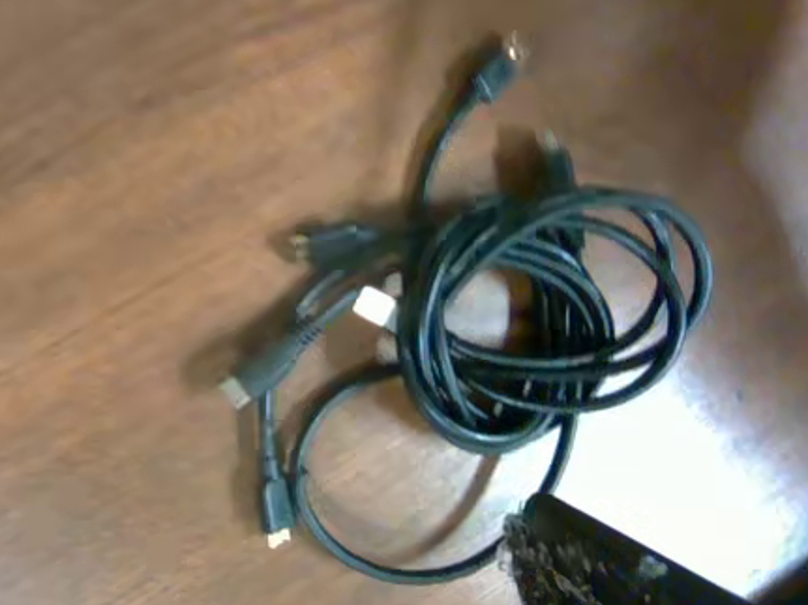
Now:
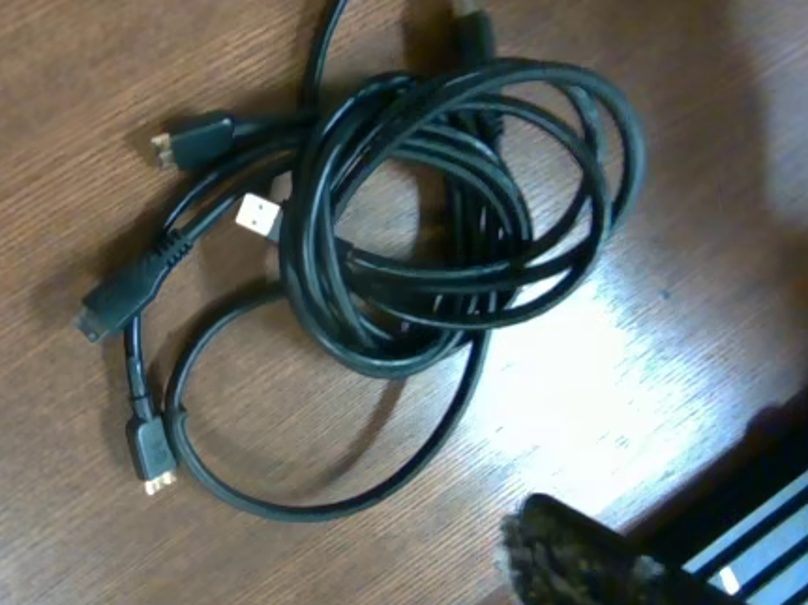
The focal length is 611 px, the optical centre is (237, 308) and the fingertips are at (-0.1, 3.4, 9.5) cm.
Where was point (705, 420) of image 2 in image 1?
[789, 518]
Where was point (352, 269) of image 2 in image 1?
[455, 356]
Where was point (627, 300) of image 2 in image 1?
[702, 398]
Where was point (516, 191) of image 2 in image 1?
[598, 295]
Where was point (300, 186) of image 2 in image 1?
[417, 283]
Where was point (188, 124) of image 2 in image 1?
[321, 229]
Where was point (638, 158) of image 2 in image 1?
[707, 269]
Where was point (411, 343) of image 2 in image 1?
[507, 423]
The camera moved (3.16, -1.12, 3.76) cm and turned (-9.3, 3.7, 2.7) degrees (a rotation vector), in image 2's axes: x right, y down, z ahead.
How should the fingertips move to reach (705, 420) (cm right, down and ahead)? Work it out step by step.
Same point in image 1: (789, 518)
Lens distortion: small
With the camera's turn undone = (789, 518) rotated by (9.3, -3.7, -2.7) degrees = (709, 382)
Disparity in y = 382 - 420 = -38 px
Pixels from centre = 382 - 308 = 74 px
Depth = (focal length * move down - pixels from centre * move ahead) / disparity = (611 * (-1.12) - 74 * 3.76) / (-38) = (-684.32 - 278.24) / (-38) = -962.56 / (-38) = 25.3 cm
Right of the camera ≈ 19.7 cm
Down from the camera ≈ 4.7 cm
From the fingertips = (right, down, depth) - fingertips = (19.7, 4.7, 25.3) - (-0.1, 3.4, 9.5) = (19.8, 1.3, 15.8) cm
Between the fingers? no
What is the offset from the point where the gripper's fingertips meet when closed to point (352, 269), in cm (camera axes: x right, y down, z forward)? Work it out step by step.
Same point in image 1: (455, 356)
Lens distortion: small
With the camera's turn undone = (455, 356) rotated by (9.3, -3.7, -2.7) degrees = (411, 247)
Disparity in x = 411 - 352 = 59 px
Pixels from centre = 411 - 237 = 174 px
Depth = (focal length * move right - pixels from centre * move ahead) / disparity = (611 * 3.16 - 174 * 3.76) / 59 = (1930.76 - 654.24) / 59 = 1276.52 / 59 = 21.6 cm
Right of the camera = (x - centre x) * depth / focal length = (352 - 237) * 21.6 / 611 = 4.1 cm
Down from the camera = (y - centre y) * depth / focal length = (269 - 308) * 21.6 / 611 = -1.4 cm
From the fingertips = (right, down, depth) - fingertips = (4.1, -1.4, 21.6) - (-0.1, 3.4, 9.5) = (4.2, -4.8, 12.1) cm
Between the fingers? no
